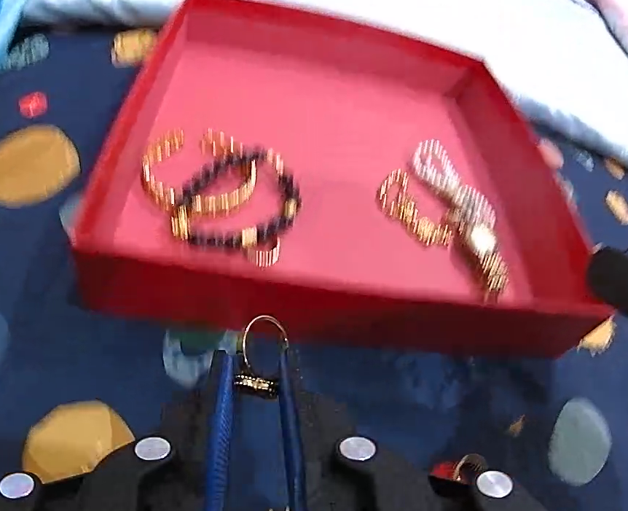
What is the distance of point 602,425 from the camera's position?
205 millimetres

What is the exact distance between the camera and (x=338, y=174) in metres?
0.259

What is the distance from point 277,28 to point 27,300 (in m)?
0.254

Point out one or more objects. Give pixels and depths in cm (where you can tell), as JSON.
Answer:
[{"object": "gold ring", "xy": [265, 356]}, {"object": "red tray", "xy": [400, 313], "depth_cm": 16.7}]

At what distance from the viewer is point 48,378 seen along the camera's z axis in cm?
14.7

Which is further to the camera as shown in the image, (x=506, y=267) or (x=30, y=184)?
(x=506, y=267)

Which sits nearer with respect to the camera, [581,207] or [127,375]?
[127,375]

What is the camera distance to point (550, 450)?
0.615 ft

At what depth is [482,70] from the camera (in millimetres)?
325

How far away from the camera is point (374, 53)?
32.3 cm

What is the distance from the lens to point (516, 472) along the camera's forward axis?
0.178 metres

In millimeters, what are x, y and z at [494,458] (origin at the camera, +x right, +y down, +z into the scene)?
(85, 91, 179)

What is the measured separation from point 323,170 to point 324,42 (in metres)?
0.126

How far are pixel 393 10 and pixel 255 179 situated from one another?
0.266 metres

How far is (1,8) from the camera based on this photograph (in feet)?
0.801

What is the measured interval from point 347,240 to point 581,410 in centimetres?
16.4

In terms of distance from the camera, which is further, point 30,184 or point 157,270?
point 30,184

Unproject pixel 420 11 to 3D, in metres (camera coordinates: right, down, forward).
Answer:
(0.114, -0.243, 0.398)
